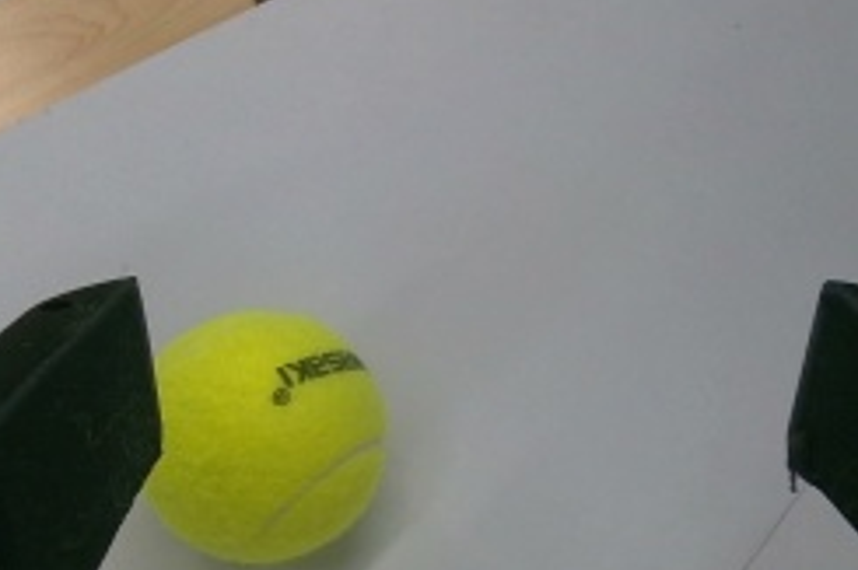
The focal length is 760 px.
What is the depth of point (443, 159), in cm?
30.2
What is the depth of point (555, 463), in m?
0.24
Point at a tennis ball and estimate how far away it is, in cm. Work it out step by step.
Pixel: (271, 435)
Edges: (258, 565), (280, 311)
Span in the image = √((280 - 258)² + (565 - 311)²) = 255 px
Physical span ≈ 6.3 cm
Distance = focal length · physical span / span in the image = 760 · 6.3 / 255 = 18.8 cm
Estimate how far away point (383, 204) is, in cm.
28.6
